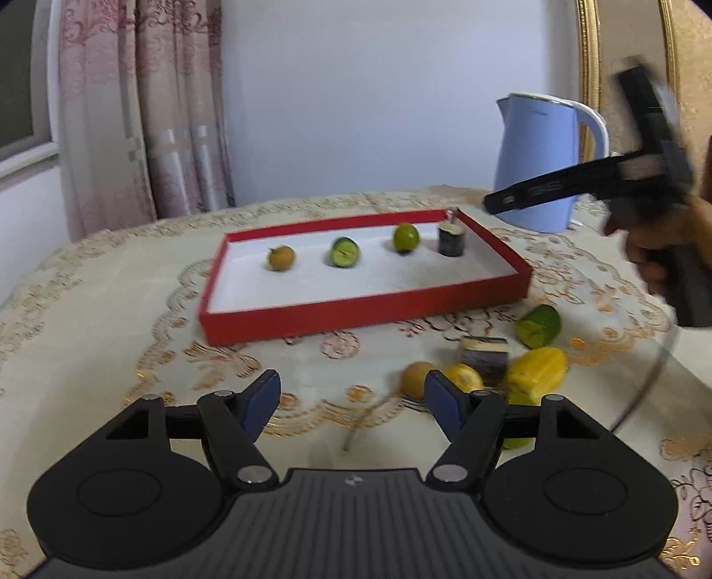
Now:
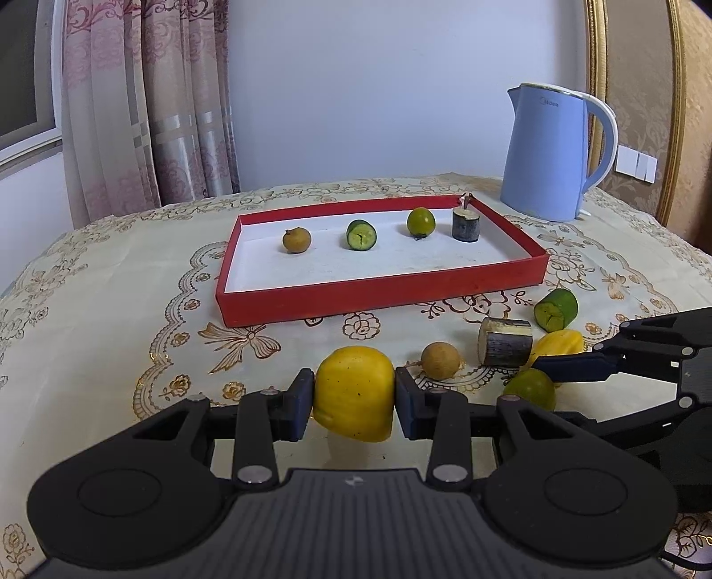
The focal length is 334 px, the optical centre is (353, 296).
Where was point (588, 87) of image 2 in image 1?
[581, 94]
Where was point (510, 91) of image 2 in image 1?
[499, 102]
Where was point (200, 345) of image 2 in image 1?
[184, 363]
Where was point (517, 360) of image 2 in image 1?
[494, 378]
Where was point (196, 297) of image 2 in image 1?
[183, 315]
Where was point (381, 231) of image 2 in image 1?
[365, 247]
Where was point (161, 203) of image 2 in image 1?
[157, 217]
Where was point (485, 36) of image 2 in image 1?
[477, 45]
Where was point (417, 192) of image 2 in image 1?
[407, 206]
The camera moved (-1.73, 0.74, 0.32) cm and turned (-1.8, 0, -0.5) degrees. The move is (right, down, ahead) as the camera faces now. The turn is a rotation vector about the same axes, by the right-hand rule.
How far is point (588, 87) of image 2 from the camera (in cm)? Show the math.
Same point in image 1: (581, 94)
Lens distortion: too large to triangulate
Estimated depth ≈ 65.5 cm
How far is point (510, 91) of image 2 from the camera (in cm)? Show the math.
Same point in image 1: (499, 102)
Lens distortion: too large to triangulate
Estimated depth ≈ 45.8 cm
